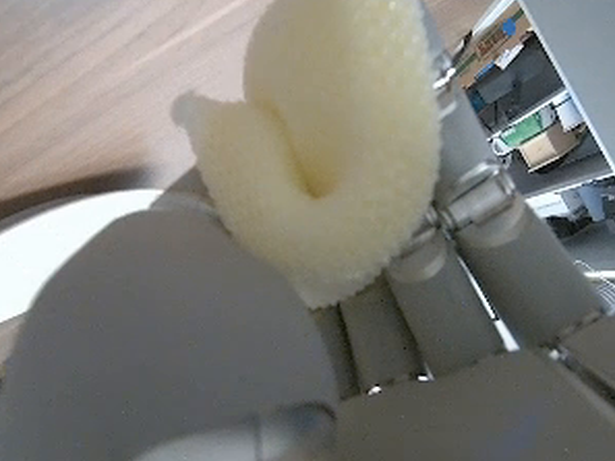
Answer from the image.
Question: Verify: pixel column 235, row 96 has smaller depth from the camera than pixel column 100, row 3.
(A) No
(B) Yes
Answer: A

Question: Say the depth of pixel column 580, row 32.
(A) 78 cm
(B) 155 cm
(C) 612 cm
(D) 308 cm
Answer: B

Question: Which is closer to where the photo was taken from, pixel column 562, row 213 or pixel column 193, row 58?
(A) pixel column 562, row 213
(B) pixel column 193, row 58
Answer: B

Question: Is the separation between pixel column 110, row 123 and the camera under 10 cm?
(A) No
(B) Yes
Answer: A

